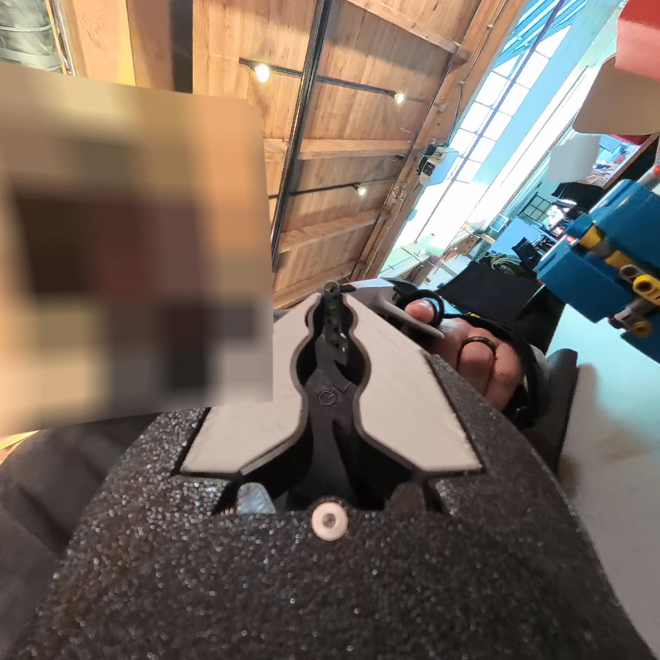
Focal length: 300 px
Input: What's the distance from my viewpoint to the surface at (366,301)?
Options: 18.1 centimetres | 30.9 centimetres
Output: 18.1 centimetres
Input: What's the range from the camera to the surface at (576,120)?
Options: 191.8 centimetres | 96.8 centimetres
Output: 96.8 centimetres
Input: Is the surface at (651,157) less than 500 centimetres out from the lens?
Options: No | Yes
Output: Yes
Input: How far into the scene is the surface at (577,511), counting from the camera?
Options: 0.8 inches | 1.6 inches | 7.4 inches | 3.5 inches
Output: 7.4 inches
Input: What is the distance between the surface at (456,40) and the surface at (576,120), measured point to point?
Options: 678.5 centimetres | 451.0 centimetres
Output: 451.0 centimetres
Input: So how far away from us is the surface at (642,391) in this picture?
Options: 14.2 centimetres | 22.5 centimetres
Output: 22.5 centimetres
